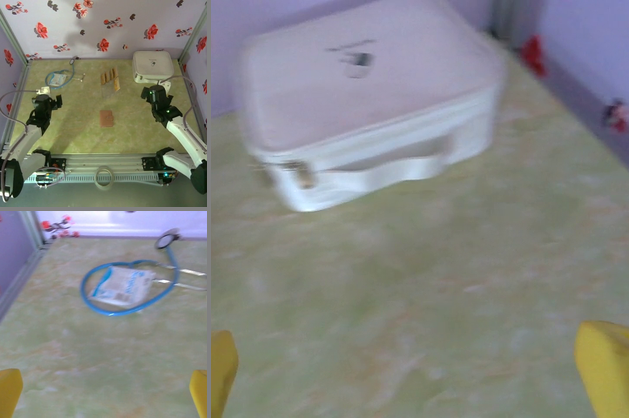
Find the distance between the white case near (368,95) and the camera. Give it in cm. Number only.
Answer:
32.0
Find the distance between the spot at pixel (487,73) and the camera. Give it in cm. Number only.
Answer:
32.5
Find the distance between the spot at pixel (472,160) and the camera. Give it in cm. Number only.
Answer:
38.8
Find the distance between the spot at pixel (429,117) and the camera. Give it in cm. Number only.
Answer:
30.9
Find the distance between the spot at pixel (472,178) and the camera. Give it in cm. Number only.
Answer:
37.3
